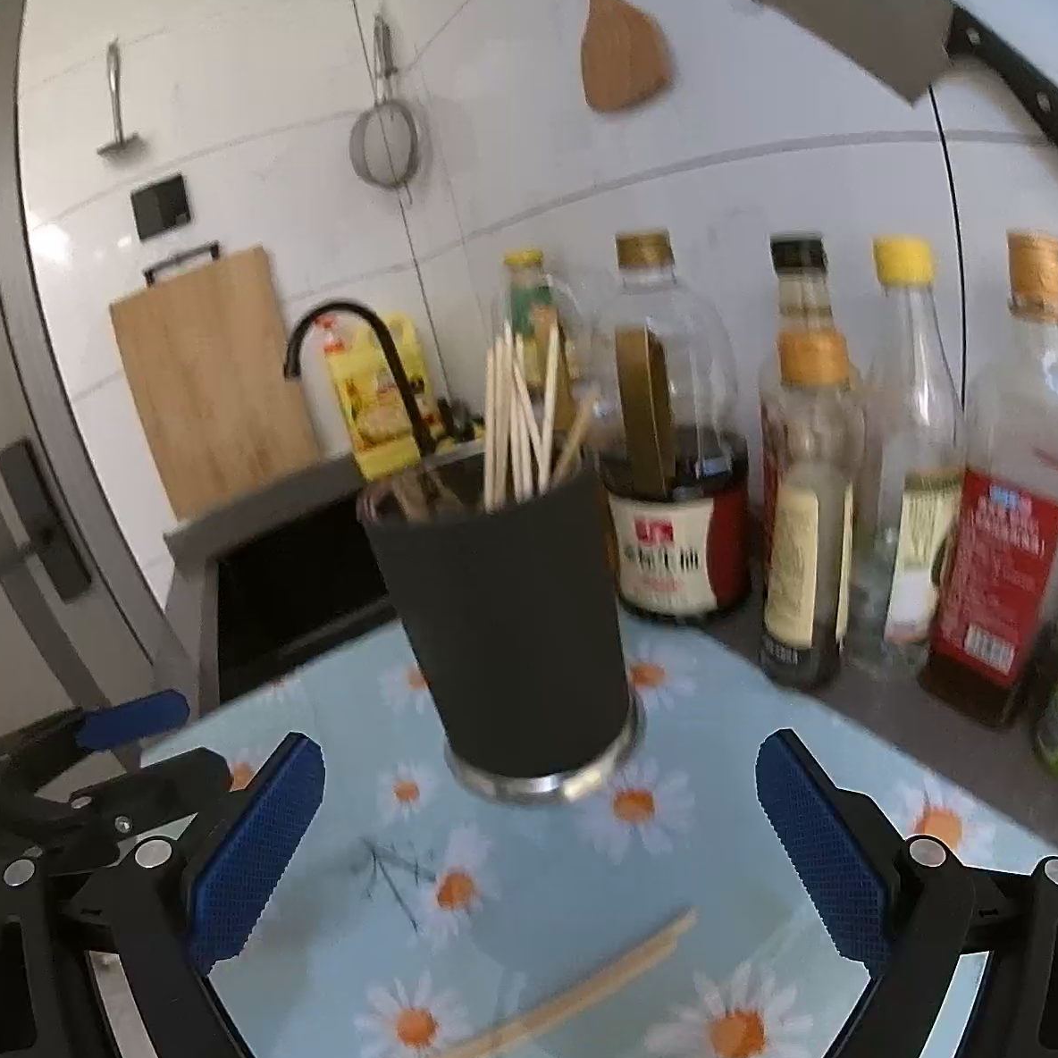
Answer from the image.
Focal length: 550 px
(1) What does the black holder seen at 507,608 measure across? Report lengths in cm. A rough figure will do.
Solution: around 10 centimetres
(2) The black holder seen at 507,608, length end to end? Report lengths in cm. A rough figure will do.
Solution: around 19 centimetres
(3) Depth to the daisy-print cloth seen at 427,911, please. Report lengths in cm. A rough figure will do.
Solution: around 23 centimetres
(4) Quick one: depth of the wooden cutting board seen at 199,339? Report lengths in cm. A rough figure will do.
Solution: around 64 centimetres
